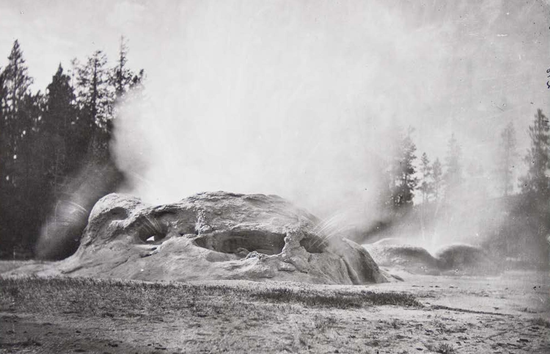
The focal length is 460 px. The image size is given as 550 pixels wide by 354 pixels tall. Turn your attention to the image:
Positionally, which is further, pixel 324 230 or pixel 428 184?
pixel 428 184

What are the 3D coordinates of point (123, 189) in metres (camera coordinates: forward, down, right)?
(30.70, 0.83, -10.15)

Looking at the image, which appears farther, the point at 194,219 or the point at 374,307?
the point at 194,219

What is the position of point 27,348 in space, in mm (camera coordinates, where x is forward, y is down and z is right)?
(5250, 1971, -2836)

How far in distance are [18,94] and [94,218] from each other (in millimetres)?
7133

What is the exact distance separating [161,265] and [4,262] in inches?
390

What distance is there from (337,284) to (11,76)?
51.8 feet

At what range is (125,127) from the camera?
35.0 m

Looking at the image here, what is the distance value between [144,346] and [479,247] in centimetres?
2992

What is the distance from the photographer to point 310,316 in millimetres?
7379

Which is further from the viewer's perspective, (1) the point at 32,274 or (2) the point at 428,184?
(2) the point at 428,184

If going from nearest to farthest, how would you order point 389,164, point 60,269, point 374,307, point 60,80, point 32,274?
point 374,307
point 32,274
point 60,269
point 60,80
point 389,164

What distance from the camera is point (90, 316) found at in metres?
6.85

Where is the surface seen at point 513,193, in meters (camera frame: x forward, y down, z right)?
(36.69, 1.34, 19.11)

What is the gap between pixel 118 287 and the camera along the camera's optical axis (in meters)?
10.3

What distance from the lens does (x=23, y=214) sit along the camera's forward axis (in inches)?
1094

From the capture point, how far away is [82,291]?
9367 millimetres

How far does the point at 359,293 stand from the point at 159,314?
5606 millimetres

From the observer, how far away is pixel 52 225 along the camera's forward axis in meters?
28.4

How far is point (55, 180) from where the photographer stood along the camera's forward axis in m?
29.8

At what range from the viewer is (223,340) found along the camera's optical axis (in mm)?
5750

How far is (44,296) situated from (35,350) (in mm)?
3924

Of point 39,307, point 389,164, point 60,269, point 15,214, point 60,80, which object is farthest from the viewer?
point 389,164
